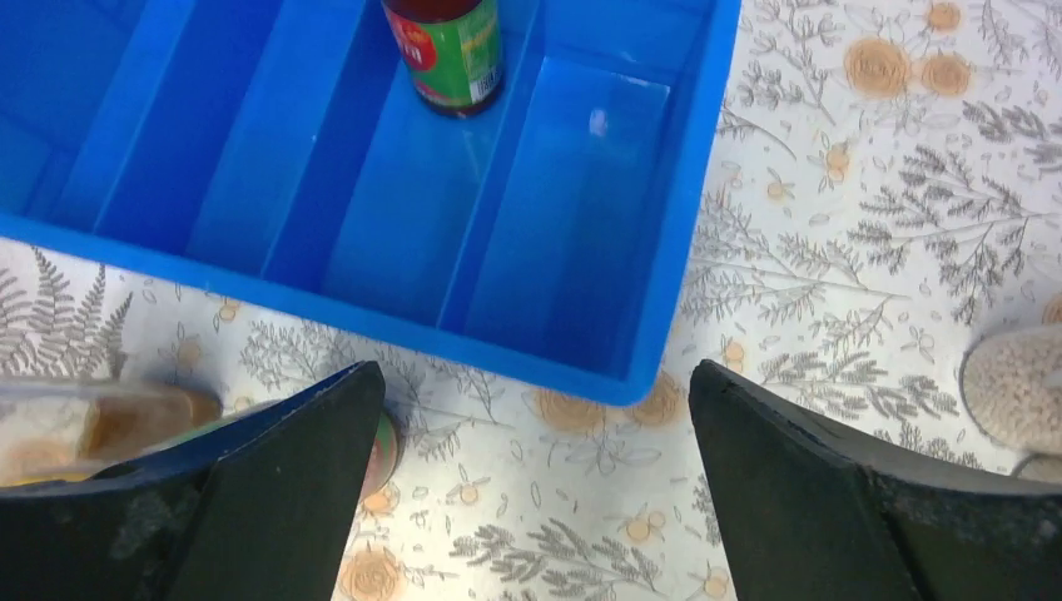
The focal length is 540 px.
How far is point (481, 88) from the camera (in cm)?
28.9
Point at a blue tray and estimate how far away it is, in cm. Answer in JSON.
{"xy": [233, 162], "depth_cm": 30.9}
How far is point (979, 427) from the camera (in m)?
0.286
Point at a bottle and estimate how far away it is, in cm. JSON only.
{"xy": [447, 30], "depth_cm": 23.8}
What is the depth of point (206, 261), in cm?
29.9
